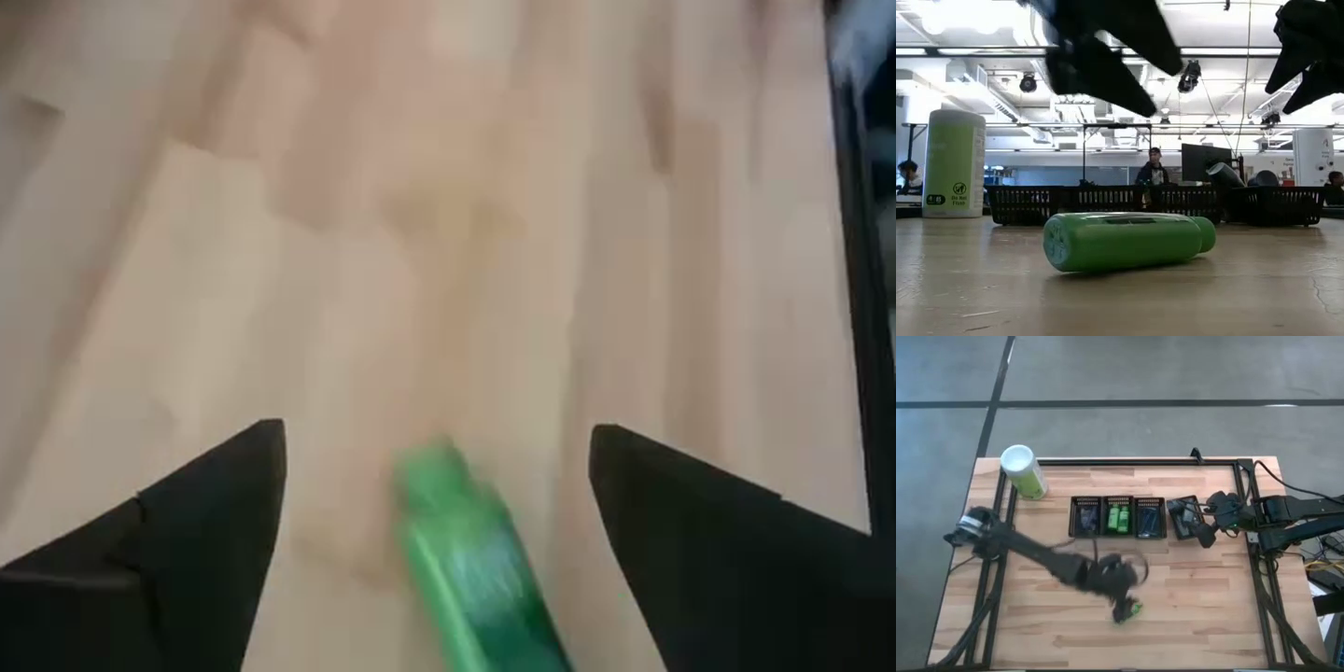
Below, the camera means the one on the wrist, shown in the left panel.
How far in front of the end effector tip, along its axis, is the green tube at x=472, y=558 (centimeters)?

6.2cm

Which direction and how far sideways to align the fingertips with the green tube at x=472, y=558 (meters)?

0.018m right

